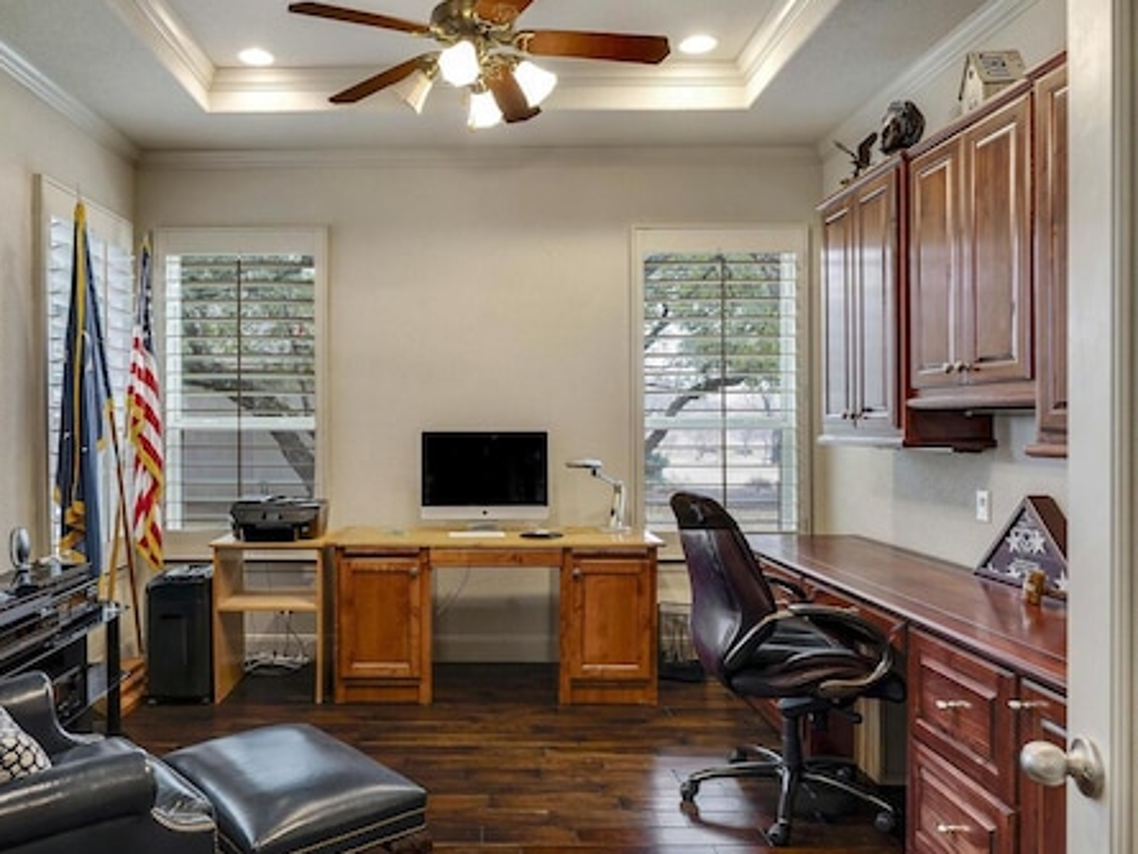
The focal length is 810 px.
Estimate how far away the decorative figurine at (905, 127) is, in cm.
315.2
